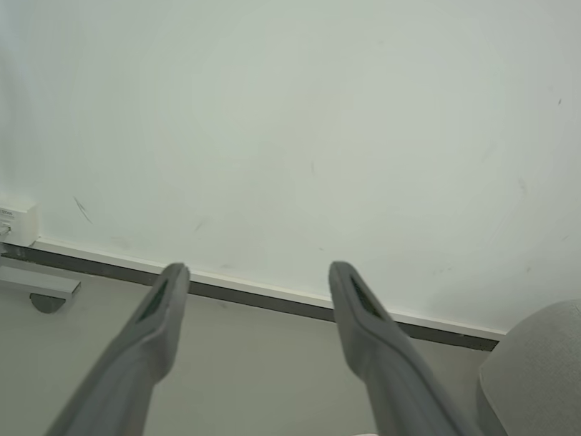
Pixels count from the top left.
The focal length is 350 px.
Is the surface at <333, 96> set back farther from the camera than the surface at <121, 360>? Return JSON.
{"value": true}
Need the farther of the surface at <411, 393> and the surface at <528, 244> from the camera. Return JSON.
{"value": "surface at <528, 244>"}
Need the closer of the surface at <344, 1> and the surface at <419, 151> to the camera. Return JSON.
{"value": "surface at <344, 1>"}
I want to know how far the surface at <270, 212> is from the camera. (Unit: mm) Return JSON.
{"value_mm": 752}
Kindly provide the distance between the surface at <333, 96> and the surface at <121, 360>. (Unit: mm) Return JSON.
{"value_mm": 654}
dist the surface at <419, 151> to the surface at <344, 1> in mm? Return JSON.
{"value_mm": 300}
